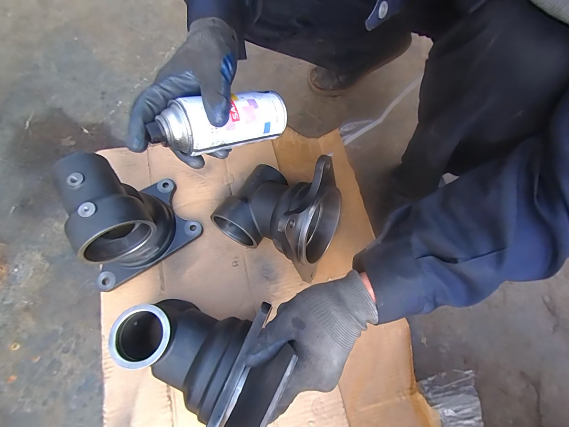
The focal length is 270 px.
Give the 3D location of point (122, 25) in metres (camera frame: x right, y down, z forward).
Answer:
(-0.463, -0.536, 0.769)

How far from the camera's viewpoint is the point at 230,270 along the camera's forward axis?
0.539 m

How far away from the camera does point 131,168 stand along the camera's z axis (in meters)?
0.596

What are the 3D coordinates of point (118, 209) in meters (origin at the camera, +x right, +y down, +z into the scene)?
(-0.222, -0.005, 0.361)

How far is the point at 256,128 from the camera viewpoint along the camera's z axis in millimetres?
317

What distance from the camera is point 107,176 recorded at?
405 millimetres

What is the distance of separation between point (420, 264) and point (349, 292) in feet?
0.245

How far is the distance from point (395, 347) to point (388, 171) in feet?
1.268

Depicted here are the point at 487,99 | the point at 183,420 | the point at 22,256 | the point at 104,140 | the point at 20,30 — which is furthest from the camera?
the point at 20,30

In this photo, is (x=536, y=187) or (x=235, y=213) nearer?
(x=536, y=187)

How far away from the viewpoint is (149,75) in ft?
2.298

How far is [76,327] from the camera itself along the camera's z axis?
1.630 ft

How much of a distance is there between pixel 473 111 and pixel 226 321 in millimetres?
403

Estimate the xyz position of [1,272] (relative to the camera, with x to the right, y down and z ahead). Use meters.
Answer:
(-0.554, 0.116, 0.528)

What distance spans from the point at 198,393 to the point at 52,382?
1.062 feet

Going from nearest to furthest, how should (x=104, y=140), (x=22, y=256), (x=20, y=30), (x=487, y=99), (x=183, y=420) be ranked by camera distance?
(x=487, y=99) → (x=183, y=420) → (x=22, y=256) → (x=104, y=140) → (x=20, y=30)

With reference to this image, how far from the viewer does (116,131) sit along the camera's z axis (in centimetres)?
64.6

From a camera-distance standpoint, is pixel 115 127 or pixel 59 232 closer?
pixel 59 232

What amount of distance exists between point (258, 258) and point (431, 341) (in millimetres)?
367

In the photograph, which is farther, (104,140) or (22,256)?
(104,140)

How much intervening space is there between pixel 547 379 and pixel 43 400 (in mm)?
916

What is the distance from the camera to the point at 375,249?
298 mm

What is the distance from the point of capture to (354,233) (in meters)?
0.573
